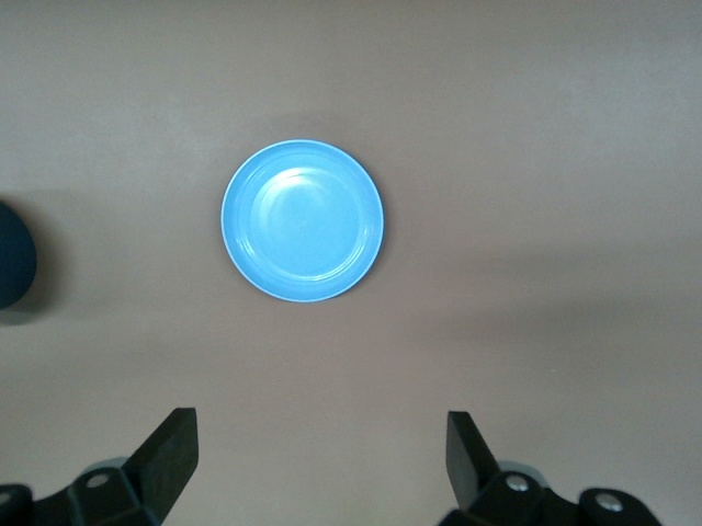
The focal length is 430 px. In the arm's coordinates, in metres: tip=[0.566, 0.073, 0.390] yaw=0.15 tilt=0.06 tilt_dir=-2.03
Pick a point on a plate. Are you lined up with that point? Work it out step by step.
Plate: at (304, 221)
Where the gripper would land: (352, 262)
Gap right in the picture ~ -0.061 m
Gap up in the picture ~ 0.052 m
Picture right, in the arm's axes = (cos(yaw), sin(yaw)) = (cos(0.15), sin(0.15)) = (0.989, 0.149)
Picture up, in the arm's axes = (-sin(yaw), cos(yaw)) = (-0.149, 0.989)
Move = gap right * picture right + gap up * picture up = -0.061 * (0.989, 0.149) + 0.052 * (-0.149, 0.989) = (-0.068, 0.042) m
Target = tip + move = (0.566, 0.073) + (-0.068, 0.042) = (0.498, 0.115) m
Distance to move = sqrt((-0.068)**2 + 0.042**2) = 0.080 m
Lined up (within 0.02 m)? 0.080 >= 0.02, so no
